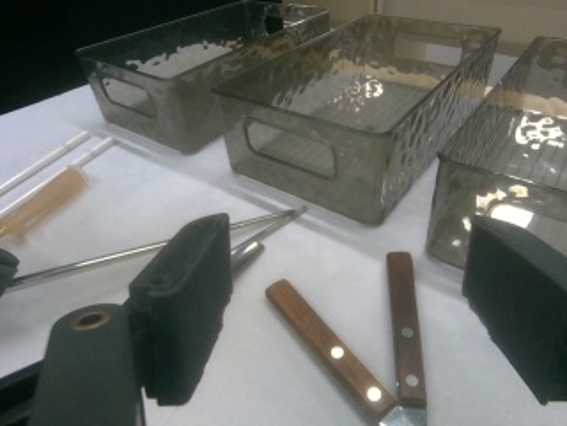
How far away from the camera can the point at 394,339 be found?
0.20 meters

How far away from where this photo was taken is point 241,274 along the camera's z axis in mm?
258

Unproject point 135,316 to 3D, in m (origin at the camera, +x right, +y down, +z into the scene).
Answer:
(-0.026, 0.018, 0.069)

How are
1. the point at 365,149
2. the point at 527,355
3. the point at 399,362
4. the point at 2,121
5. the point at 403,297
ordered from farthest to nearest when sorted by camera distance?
the point at 2,121 > the point at 365,149 > the point at 403,297 > the point at 399,362 > the point at 527,355

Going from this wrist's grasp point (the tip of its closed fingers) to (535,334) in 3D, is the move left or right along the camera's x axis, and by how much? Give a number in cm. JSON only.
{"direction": "right", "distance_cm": 3.1}

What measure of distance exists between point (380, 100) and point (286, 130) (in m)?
0.21

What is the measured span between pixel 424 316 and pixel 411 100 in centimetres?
29.3

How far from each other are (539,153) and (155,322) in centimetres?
37.3

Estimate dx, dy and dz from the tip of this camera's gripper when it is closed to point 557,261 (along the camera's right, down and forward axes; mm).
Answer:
(35, 3, -41)

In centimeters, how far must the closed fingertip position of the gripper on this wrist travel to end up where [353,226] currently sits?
17.4

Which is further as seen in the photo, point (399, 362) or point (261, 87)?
point (261, 87)

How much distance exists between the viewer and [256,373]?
0.20m

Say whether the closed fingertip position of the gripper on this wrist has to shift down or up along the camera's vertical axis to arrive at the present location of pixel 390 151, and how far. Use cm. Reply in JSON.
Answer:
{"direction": "up", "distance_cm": 4.6}

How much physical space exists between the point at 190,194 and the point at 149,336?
0.892ft

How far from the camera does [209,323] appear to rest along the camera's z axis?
84 millimetres

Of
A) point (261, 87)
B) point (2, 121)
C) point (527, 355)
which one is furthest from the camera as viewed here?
point (2, 121)

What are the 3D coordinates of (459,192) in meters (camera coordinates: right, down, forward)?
(0.099, -0.011, 0.208)

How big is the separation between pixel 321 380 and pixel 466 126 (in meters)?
0.17

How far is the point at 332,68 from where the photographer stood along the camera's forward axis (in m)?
0.43

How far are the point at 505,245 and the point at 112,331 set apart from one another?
7.7cm

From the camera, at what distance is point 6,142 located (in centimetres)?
43.5

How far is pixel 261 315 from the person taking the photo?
23.1cm

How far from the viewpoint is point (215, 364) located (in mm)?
210

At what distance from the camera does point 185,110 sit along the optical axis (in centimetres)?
35.7

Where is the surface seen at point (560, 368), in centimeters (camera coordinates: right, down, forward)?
(5.0, 2.8, 6.5)

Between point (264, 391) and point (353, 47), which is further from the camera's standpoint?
point (353, 47)

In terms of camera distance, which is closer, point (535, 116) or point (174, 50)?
point (535, 116)
